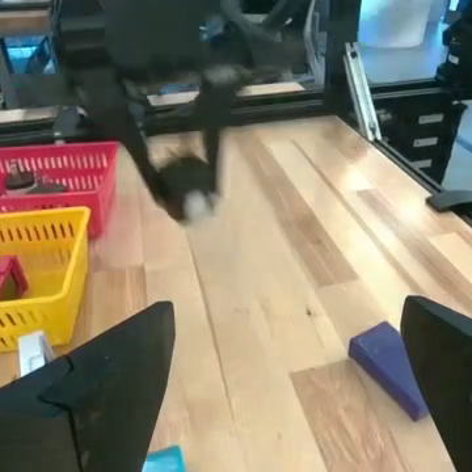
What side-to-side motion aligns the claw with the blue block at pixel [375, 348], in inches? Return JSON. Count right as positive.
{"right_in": 2.8}
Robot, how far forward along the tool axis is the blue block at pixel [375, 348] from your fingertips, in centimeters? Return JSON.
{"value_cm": 14.5}
